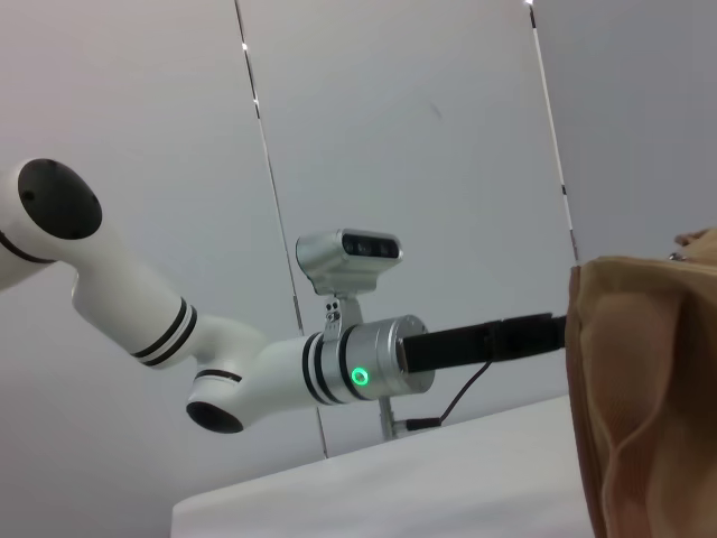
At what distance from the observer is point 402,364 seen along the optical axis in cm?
48.7

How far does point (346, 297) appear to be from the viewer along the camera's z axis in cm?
54.9

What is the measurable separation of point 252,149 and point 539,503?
555 millimetres

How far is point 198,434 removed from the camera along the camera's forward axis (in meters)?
0.86

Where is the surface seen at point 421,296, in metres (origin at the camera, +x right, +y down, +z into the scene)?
(0.078, 0.036, 0.946)

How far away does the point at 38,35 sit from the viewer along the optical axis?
2.772ft

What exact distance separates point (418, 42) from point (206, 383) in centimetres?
60.2

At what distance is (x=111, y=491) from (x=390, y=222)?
49.0 centimetres

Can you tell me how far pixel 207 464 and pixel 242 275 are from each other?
0.796 feet

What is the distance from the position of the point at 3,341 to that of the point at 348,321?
19.70 inches

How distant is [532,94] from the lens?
0.99 meters

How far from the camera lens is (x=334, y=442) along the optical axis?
2.946 feet

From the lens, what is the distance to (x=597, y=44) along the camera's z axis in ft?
2.87

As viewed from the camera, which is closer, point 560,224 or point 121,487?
point 121,487

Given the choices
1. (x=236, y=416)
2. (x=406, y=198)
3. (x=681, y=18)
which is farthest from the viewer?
(x=406, y=198)

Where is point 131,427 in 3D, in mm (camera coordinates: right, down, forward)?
(-288, 193, 839)

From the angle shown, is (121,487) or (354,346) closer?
(354,346)

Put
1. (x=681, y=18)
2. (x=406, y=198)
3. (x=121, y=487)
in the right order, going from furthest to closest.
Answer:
(x=406, y=198), (x=121, y=487), (x=681, y=18)

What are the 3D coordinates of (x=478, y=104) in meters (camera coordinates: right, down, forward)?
(0.161, -0.236, 0.969)

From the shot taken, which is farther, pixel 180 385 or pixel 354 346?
pixel 180 385

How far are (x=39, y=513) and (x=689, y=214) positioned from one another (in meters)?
0.84

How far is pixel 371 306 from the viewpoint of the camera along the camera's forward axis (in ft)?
3.04

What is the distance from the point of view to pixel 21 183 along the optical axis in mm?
465
